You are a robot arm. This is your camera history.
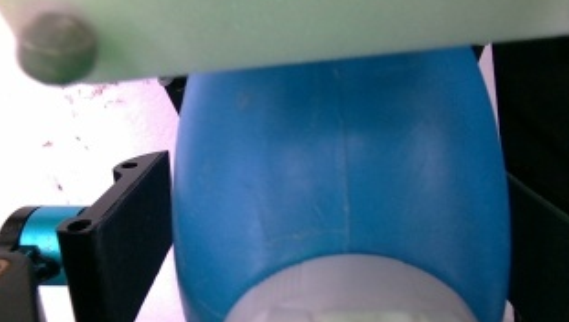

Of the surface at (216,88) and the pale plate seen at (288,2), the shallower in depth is the pale plate seen at (288,2).
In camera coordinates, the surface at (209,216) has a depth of 0.062m.
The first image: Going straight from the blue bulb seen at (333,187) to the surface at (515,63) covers 0.319m.
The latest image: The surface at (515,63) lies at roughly 0.314m from the camera.
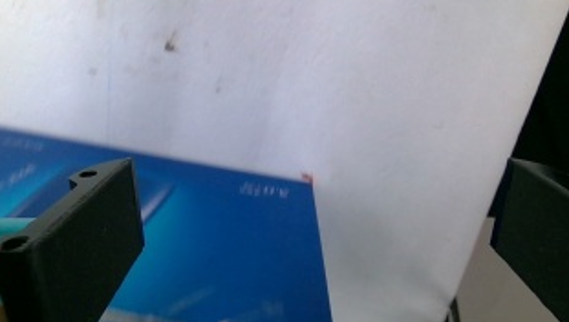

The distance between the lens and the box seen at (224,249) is 0.197m.
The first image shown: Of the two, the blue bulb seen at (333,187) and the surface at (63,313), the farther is the surface at (63,313).
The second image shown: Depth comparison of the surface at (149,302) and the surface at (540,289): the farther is the surface at (149,302).
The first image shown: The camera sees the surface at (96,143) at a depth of 0.267m.
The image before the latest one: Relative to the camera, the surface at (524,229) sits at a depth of 0.083m.
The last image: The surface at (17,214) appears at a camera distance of 0.186m.
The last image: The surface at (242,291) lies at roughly 0.170m from the camera.
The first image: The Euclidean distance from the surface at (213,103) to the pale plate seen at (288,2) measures 0.027m.
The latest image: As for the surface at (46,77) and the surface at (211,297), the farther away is the surface at (46,77).
